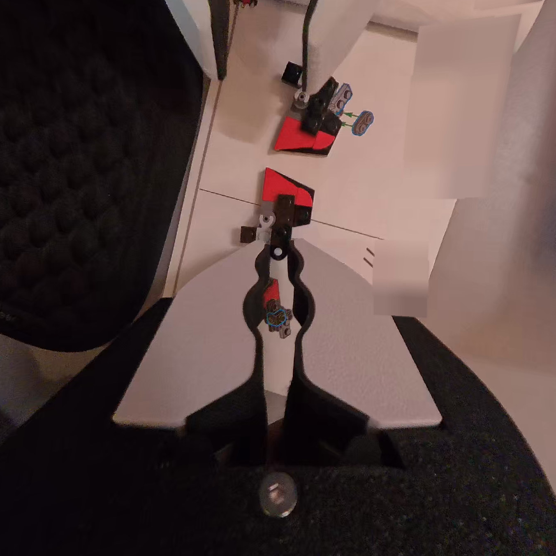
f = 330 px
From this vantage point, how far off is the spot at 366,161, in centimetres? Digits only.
15.2
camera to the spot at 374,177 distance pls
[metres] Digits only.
0.153
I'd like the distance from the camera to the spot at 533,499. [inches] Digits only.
2.1
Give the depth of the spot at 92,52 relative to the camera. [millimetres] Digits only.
144
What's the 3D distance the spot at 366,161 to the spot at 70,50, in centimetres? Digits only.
14.1
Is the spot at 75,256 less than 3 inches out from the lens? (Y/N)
N
